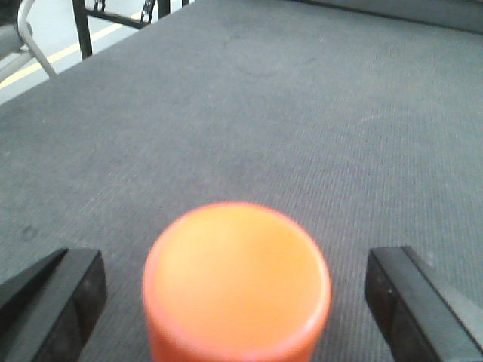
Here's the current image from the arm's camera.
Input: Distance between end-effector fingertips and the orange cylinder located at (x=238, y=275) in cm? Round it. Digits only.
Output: 3
